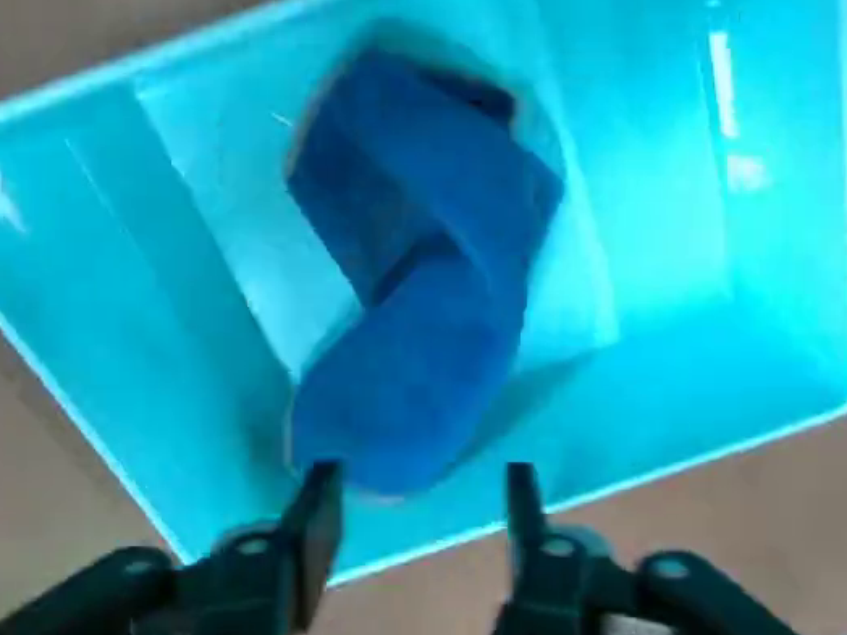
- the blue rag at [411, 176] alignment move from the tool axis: Left: 2 cm and up: 8 cm.
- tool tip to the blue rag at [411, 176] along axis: 14 cm.
